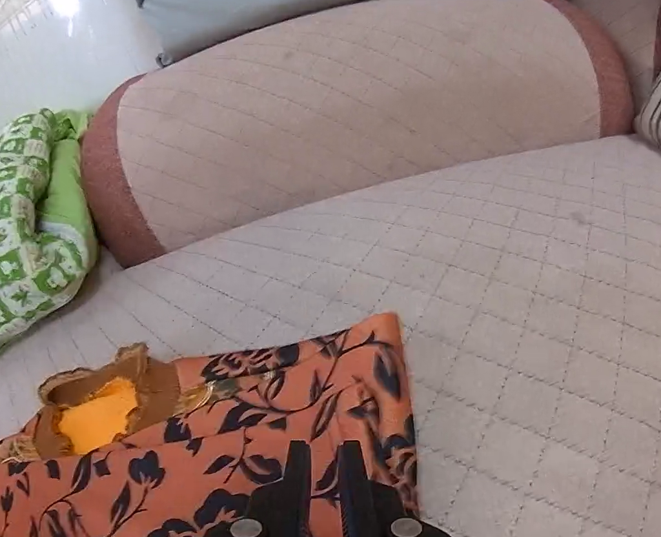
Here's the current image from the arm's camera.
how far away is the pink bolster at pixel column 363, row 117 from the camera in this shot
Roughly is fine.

0.43 meters.

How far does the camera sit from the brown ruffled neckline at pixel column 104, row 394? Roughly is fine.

0.26 meters.

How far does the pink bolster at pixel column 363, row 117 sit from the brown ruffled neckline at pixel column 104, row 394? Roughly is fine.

0.38 meters.

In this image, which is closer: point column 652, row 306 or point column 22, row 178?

Point column 652, row 306.

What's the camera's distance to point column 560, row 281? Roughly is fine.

0.25 meters.

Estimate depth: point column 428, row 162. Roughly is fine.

0.46 meters.

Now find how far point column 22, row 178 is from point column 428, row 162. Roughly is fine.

0.51 meters.

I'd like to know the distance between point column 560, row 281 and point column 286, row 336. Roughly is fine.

0.21 meters.

